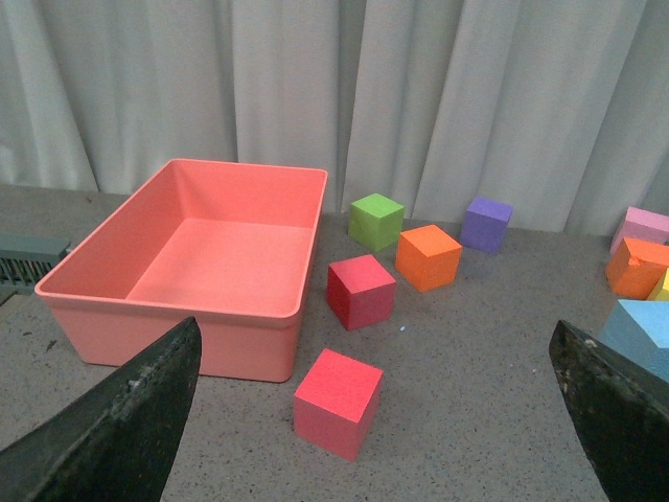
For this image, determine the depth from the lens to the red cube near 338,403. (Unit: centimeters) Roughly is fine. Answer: 34 cm
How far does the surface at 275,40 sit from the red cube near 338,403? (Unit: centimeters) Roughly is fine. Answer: 51 cm
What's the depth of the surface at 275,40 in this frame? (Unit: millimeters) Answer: 599 mm
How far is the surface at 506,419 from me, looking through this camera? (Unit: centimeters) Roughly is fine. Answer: 40 cm
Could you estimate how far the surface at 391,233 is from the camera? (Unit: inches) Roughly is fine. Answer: 25 in
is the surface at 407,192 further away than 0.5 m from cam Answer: Yes
